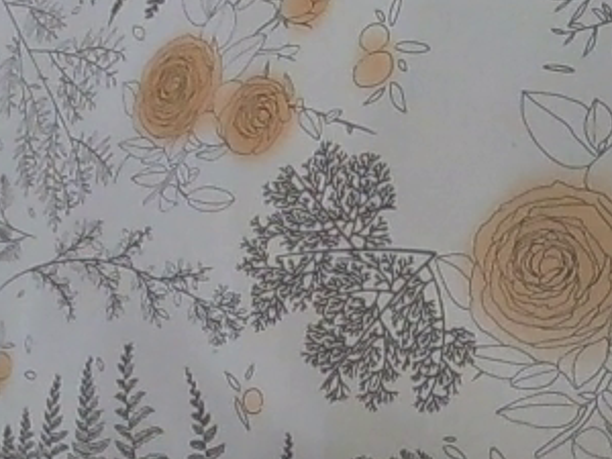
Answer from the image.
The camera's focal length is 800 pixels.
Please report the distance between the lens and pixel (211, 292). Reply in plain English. From the viewpoint of this photo, pixel (211, 292) is 25.1 cm away.
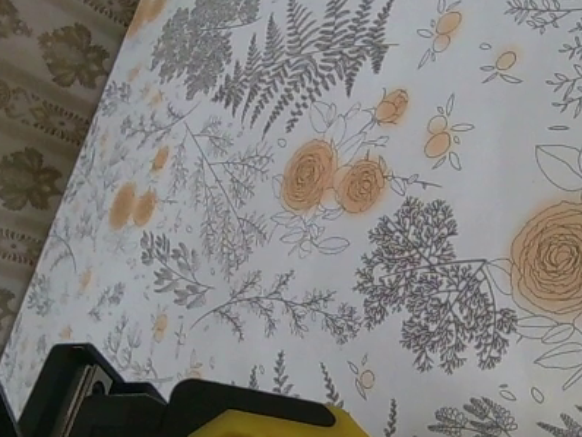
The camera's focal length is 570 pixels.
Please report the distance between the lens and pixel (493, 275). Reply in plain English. From the viewpoint of this photo, pixel (493, 275) is 20.0 cm away.
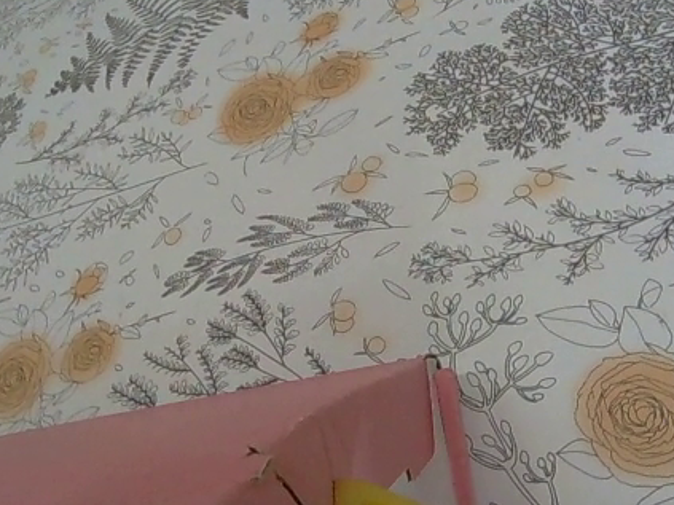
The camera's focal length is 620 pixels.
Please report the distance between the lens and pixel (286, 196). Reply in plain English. From the viewpoint of this photo, pixel (286, 196) is 27.8 cm away.
